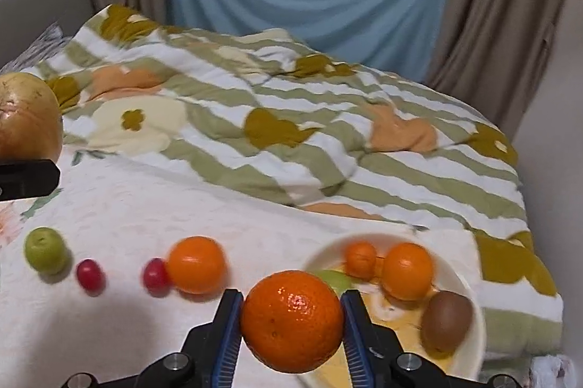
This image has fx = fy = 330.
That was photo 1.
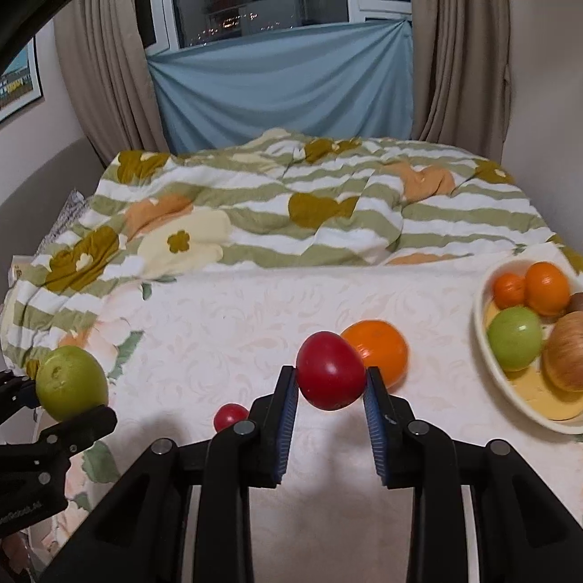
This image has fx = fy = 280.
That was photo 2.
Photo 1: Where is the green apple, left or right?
left
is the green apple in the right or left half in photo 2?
right
